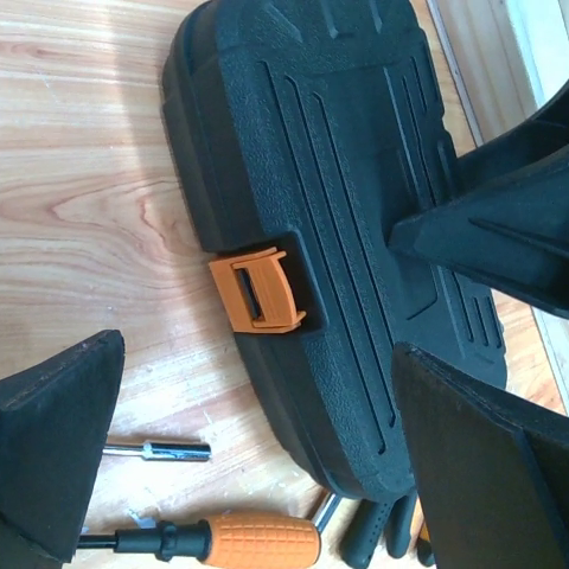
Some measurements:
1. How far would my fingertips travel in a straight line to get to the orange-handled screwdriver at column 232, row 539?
about 11.8cm
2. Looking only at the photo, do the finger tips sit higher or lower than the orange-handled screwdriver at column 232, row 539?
higher
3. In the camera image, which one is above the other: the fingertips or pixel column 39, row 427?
the fingertips
